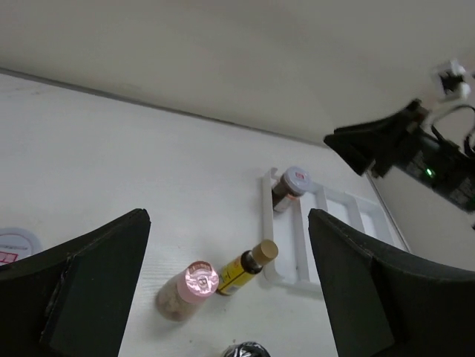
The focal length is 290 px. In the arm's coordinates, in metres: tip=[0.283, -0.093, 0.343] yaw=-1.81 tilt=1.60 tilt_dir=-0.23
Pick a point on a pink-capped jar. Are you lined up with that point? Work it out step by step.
Pink-capped jar: at (182, 295)
Going straight down, the gripper lands at: (121, 345)
Offset right in the image ≈ 0.050 m
Offset up in the image ≈ 0.047 m
Image right, in the arm's axes = (cos(yaw), sin(yaw)) = (cos(-1.81), sin(-1.81)) = (-0.237, -0.972)
Image up, in the arm's axes = (-sin(yaw), cos(yaw)) = (0.972, -0.237)
Move = offset right * image right + offset up * image up = 0.050 * (-0.237, -0.972) + 0.047 * (0.972, -0.237) = (0.034, -0.060) m
New position = tip + move = (0.283, -0.093) + (0.034, -0.060) = (0.317, -0.153) m
Length of the move = sqrt(0.034^2 + (-0.060)^2) = 0.069 m
Lined up (within 0.02 m)? 0.069 >= 0.02, so no
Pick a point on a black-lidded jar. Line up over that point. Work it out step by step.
Black-lidded jar: at (292, 185)
Going straight down, the gripper lands at: (121, 345)
Offset right in the image ≈ 0.243 m
Offset up in the image ≈ 0.288 m
Image right, in the arm's axes = (cos(yaw), sin(yaw)) = (cos(-1.81), sin(-1.81)) = (-0.237, -0.972)
Image up, in the arm's axes = (-sin(yaw), cos(yaw)) = (0.972, -0.237)
Move = offset right * image right + offset up * image up = 0.243 * (-0.237, -0.972) + 0.288 * (0.972, -0.237) = (0.222, -0.304) m
New position = tip + move = (0.283, -0.093) + (0.222, -0.304) = (0.505, -0.397) m
Length of the move = sqrt(0.222^2 + (-0.304)^2) = 0.376 m
Lined up before the move (within 0.02 m)? 0.376 >= 0.02, so no
